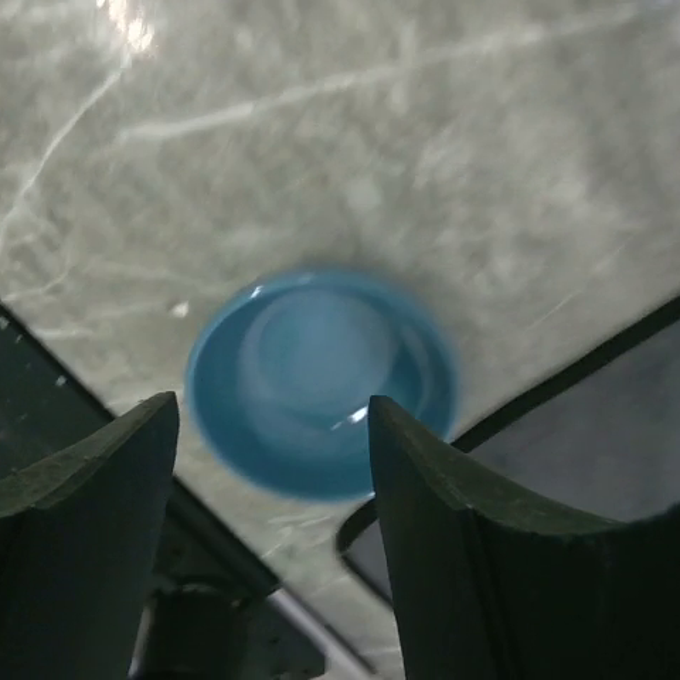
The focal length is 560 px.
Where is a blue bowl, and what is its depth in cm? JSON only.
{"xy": [286, 367], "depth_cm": 27.6}
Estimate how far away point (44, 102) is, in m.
0.229
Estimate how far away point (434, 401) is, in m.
0.256
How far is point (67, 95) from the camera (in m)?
0.227
